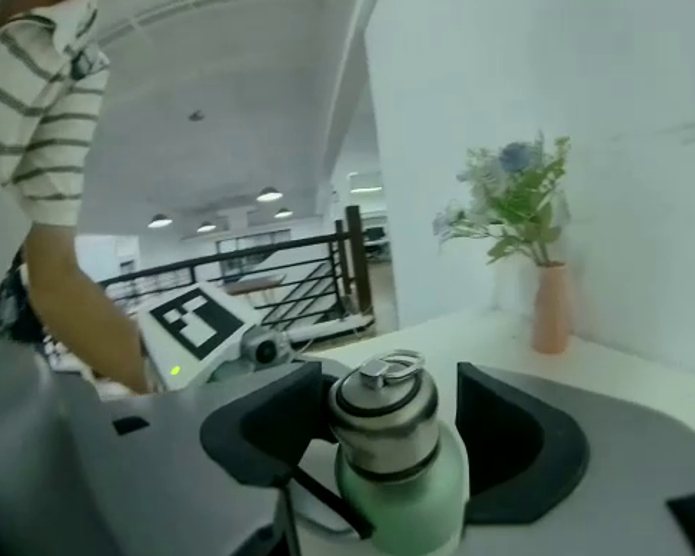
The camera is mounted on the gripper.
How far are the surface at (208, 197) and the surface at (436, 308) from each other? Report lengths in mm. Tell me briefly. Measured in 3D, the distance from the surface at (208, 197) to the surface at (436, 308) is 5697 millimetres.
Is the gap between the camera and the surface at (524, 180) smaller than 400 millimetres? Yes.
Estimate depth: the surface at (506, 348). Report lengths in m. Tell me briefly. The camera sees the surface at (506, 348) at a depth of 0.277 metres.
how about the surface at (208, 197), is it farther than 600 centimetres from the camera No.
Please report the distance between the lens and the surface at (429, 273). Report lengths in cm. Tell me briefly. Along the camera's viewing axis, the surface at (429, 273) is 68.3 centimetres out.
